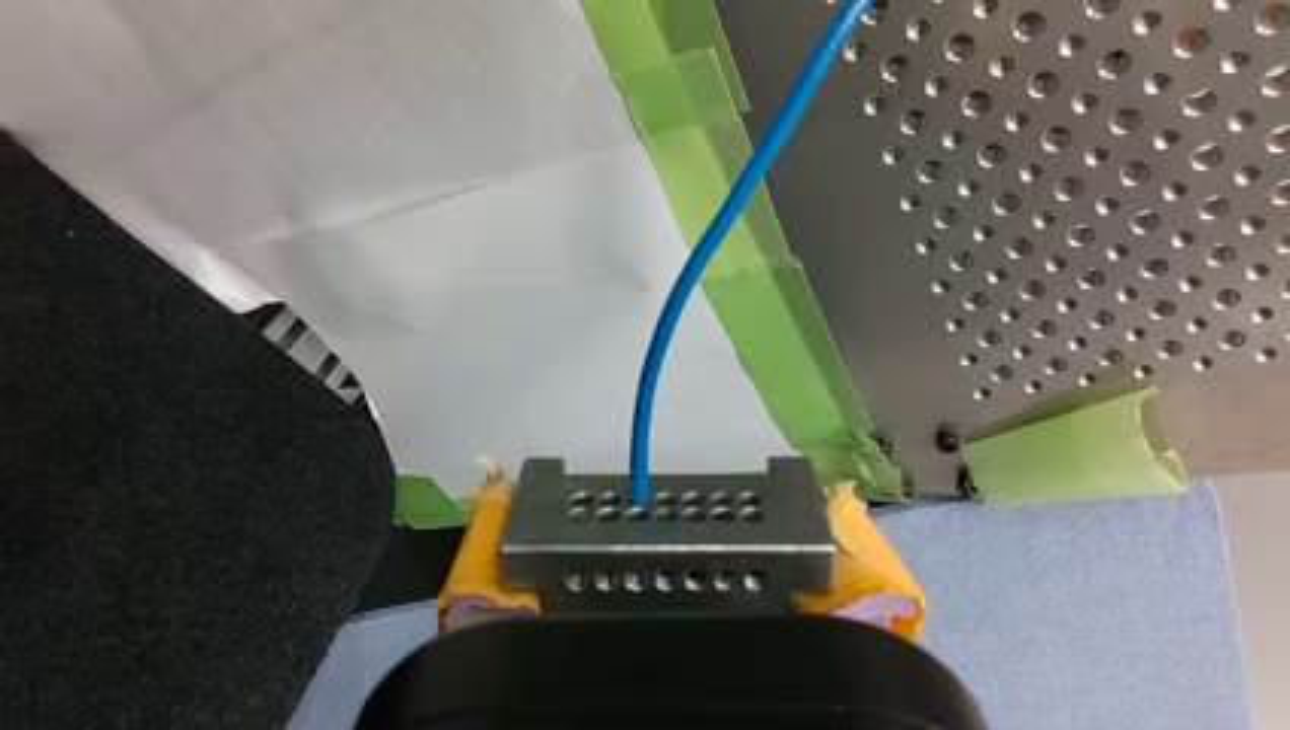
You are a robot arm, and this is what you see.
1. Measure the green tape @ (1081, 457) for me, longest side. No need to be exact.
Probably 7 centimeters.
